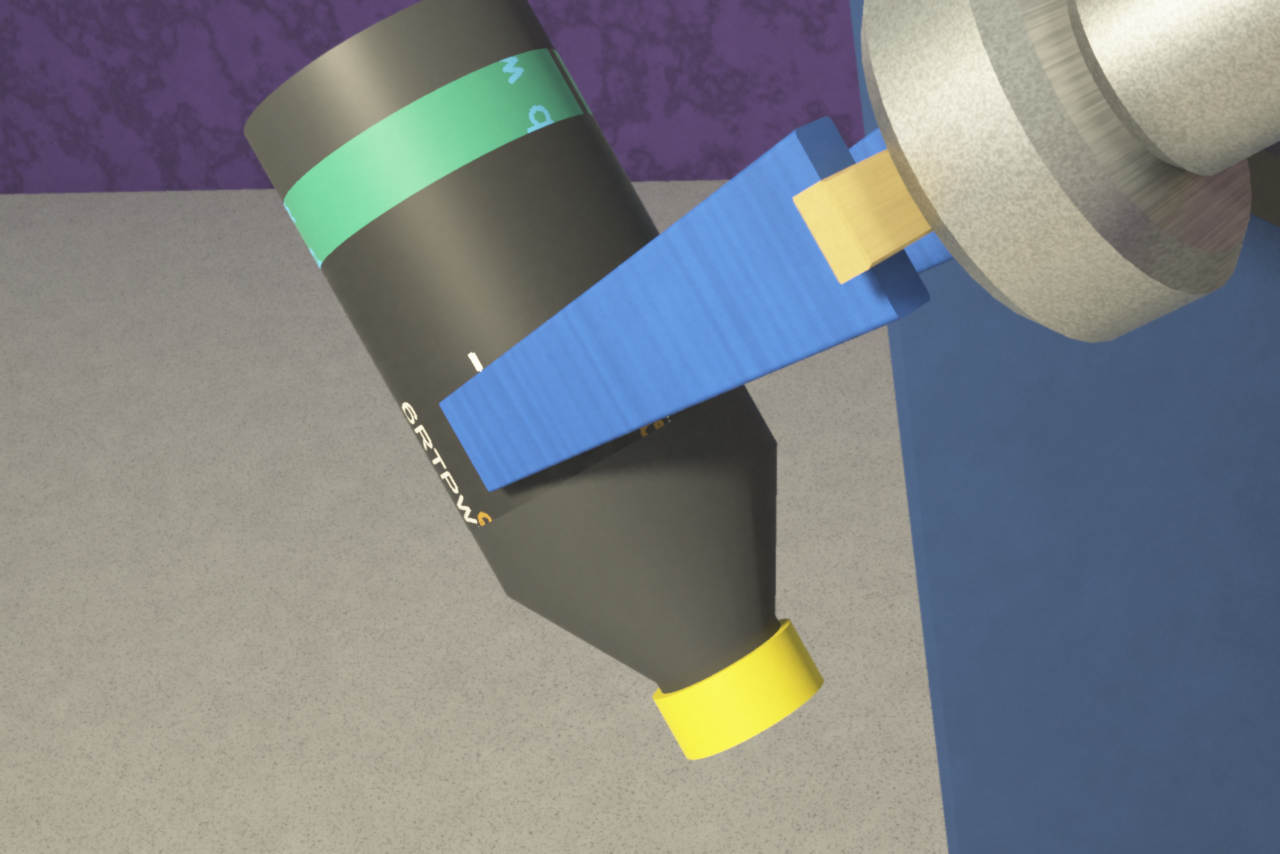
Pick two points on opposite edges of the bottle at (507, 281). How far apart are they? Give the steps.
Real size ≈ 14.3 cm
Endpoints: (365, 30), (761, 730)
Apparent size = sqrt((761 - 365)^2 + (730 - 30)^2) = 804 px
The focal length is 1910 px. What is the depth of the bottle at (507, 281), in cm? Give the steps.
Depth = focal length * real size / apparent size = 1910 * 14.3 / 804 = 34.0 cm
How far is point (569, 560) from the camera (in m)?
0.336
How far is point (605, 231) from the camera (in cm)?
33.9
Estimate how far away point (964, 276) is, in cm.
115.1
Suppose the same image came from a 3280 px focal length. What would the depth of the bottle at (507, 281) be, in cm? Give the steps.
Depth = focal length * real size / apparent size = 3280 * 14.3 / 804 = 58.3 cm
